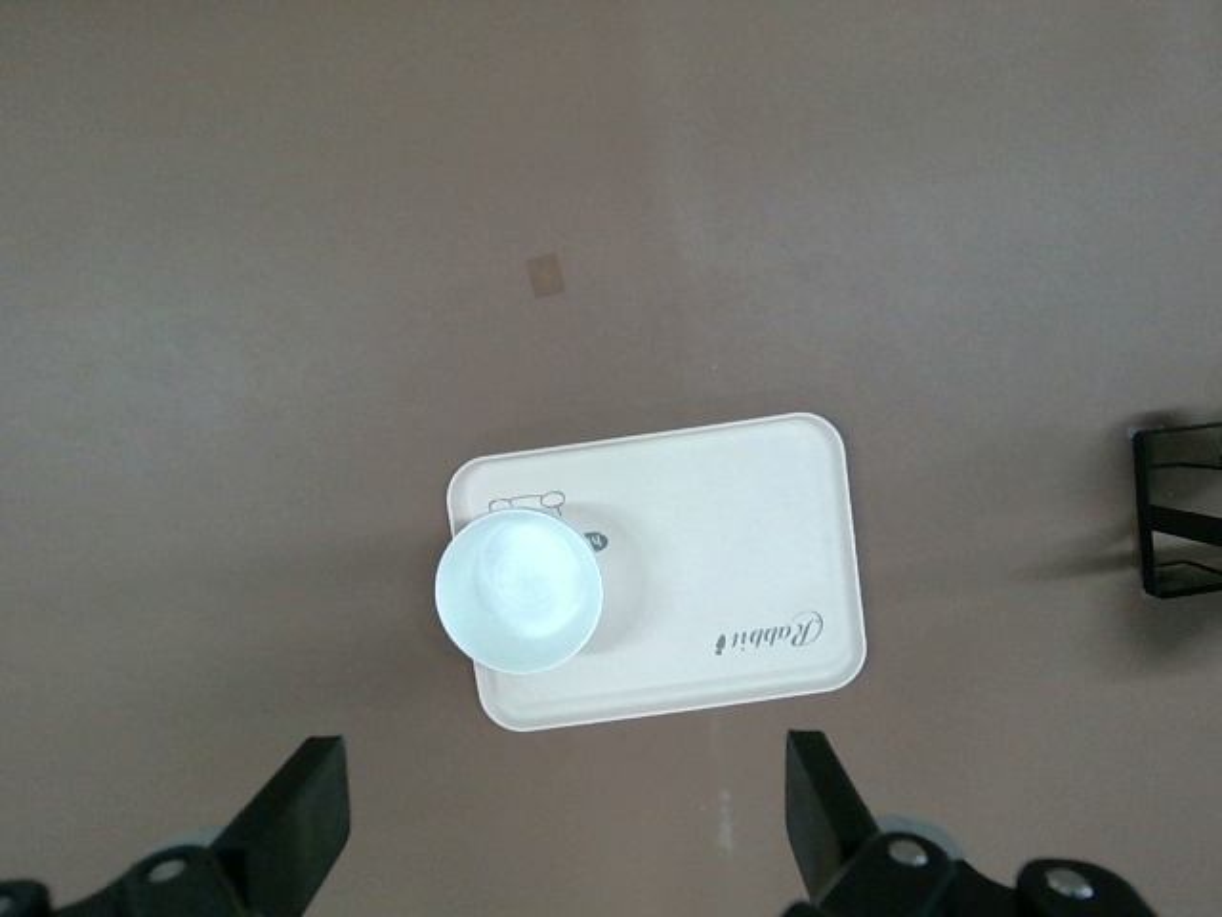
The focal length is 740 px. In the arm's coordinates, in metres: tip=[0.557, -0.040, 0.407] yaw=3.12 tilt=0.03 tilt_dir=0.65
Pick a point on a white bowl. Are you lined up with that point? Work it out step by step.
White bowl: pixel (520, 577)
Where the gripper would land: (618, 489)
Offset right in the image ≈ -0.076 m
Offset up in the image ≈ -0.065 m
Image right, in the arm's axes = (cos(yaw), sin(yaw)) = (cos(3.12), sin(3.12)) = (-1.000, 0.022)
Image up, in the arm's axes = (-sin(yaw), cos(yaw)) = (-0.022, -1.000)
Move = offset right × image right + offset up × image up = -0.076 × (-1.000, 0.022) + (-0.065) × (-0.022, -1.000) = (0.077, 0.063) m
New position = tip + move = (0.557, -0.040) + (0.077, 0.063) = (0.634, 0.023) m
Distance to move = √(0.077² + 0.063²) = 0.099 m
Lined up (within 0.02 m)? 0.099 ≥ 0.02, so no
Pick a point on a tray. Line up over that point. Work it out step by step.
Tray: pixel (718, 526)
Where the gripper would land: (618, 489)
Offset right in the image ≈ 0.077 m
Offset up in the image ≈ -0.030 m
Image right, in the arm's axes = (cos(yaw), sin(yaw)) = (cos(3.12), sin(3.12)) = (-1.000, 0.022)
Image up, in the arm's axes = (-sin(yaw), cos(yaw)) = (-0.022, -1.000)
Move = offset right × image right + offset up × image up = 0.077 × (-1.000, 0.022) + (-0.030) × (-0.022, -1.000) = (-0.076, 0.032) m
New position = tip + move = (0.557, -0.040) + (-0.076, 0.032) = (0.481, -0.008) m
Distance to move = √((-0.076)² + 0.032²) = 0.082 m
Lined up before the move (within 0.02 m)? 0.082 ≥ 0.02, so no
